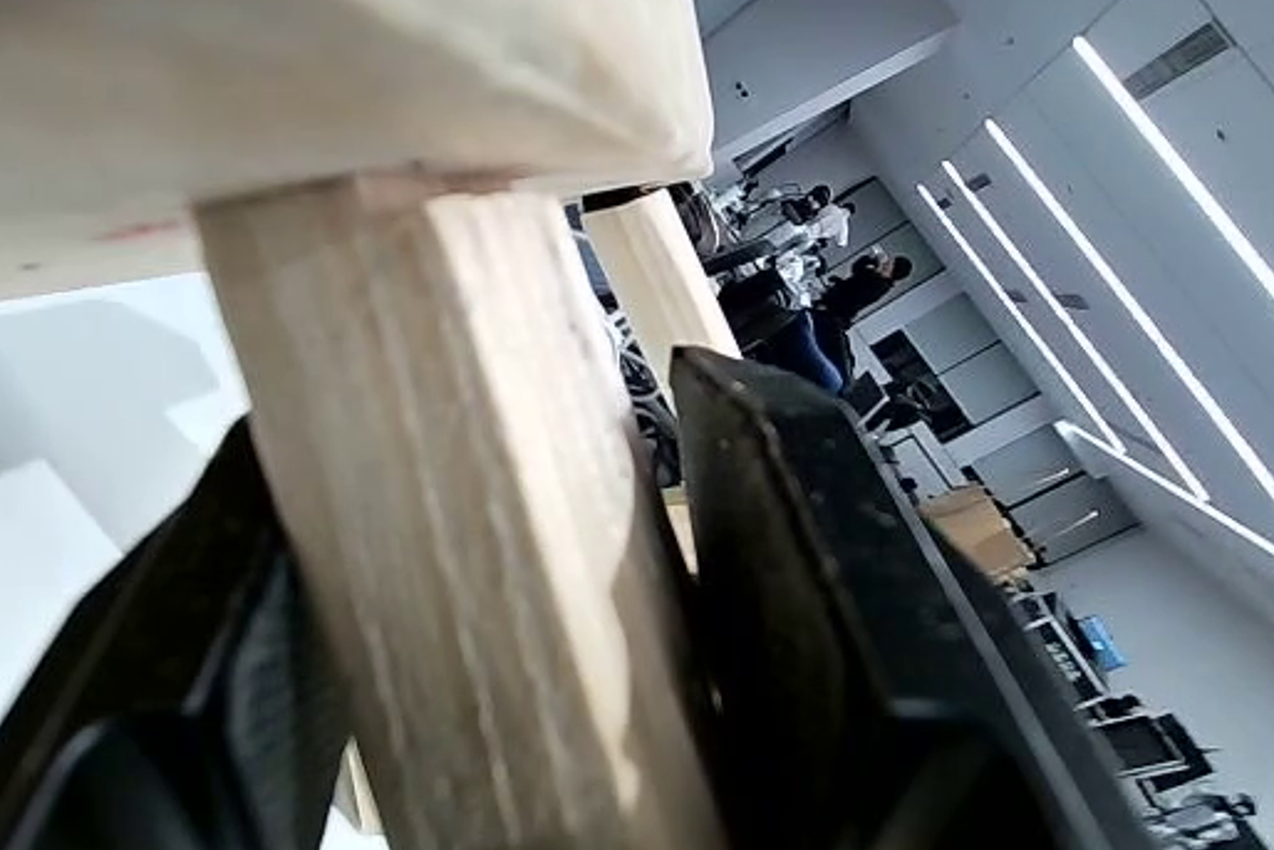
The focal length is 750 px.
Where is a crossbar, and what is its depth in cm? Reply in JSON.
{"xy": [467, 529], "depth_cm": 5.8}
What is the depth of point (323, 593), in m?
0.060
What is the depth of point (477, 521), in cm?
5.7
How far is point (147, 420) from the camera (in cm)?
29.2
